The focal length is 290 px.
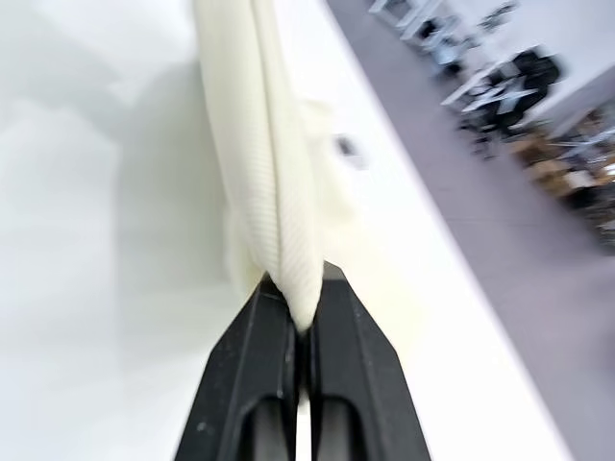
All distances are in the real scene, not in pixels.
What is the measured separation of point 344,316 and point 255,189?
0.114ft

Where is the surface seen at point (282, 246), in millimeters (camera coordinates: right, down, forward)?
(-5, 0, 65)

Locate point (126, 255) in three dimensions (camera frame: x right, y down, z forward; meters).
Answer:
(-0.110, 0.006, 0.178)

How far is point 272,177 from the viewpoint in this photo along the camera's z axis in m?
0.07

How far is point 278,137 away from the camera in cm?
7.2

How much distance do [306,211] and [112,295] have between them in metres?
0.15

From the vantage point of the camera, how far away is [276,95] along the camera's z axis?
0.247 ft

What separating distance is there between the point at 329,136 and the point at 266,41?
30.4cm

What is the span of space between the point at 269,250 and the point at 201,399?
0.03 m

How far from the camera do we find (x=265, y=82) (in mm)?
77

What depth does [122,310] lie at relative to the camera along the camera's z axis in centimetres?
16.4

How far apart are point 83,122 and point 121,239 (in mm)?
90

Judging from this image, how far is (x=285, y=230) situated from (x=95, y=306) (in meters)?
0.15

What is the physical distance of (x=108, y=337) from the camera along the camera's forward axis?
15.5 cm

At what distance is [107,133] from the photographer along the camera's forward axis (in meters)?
0.20

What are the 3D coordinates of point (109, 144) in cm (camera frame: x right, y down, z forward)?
(-13.7, -7.1, 20.3)

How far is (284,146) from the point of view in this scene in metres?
0.07

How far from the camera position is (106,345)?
153mm
